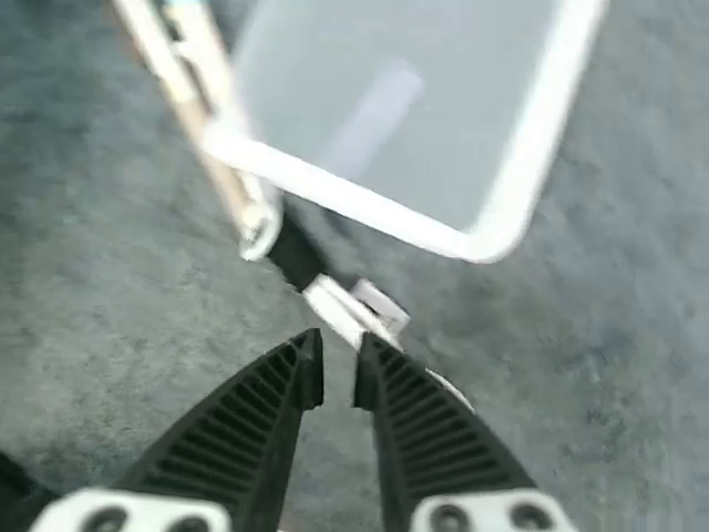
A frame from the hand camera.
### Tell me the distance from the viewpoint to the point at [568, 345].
Maybe 23.1 cm.

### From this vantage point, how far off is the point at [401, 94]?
21.3 cm from the camera.

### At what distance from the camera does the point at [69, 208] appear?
About 20.8 cm.

